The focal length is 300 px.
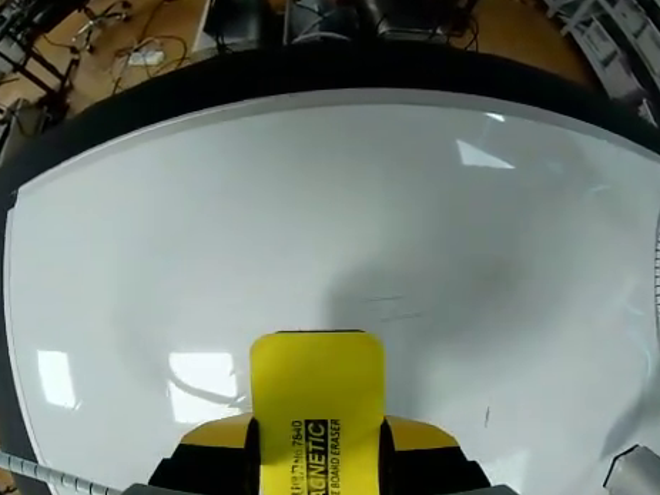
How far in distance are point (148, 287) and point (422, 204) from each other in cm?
19.1

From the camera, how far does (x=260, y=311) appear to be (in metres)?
0.176

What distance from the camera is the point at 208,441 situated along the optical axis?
0.069m

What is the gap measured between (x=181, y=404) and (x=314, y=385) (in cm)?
13.5

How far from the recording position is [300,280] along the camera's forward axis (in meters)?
0.180

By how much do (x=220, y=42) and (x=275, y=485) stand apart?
102.7 centimetres

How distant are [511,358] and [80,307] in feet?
1.078

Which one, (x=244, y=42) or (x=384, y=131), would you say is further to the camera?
(x=244, y=42)

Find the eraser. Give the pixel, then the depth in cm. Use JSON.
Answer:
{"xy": [315, 410], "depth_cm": 8.9}

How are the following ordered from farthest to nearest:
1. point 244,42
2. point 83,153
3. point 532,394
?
1. point 244,42
2. point 83,153
3. point 532,394

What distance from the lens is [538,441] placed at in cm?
16.1

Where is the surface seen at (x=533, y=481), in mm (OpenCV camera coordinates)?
(182, 191, 154)

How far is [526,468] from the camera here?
0.513ft

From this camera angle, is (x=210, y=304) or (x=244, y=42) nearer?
(x=210, y=304)

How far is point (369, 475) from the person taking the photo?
0.081m

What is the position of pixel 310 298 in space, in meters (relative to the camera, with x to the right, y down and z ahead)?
(-0.012, 0.031, 0.178)

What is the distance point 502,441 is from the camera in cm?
16.2

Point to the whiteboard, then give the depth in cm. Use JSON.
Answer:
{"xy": [425, 253], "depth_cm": 18.3}

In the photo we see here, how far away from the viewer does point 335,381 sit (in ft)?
0.304
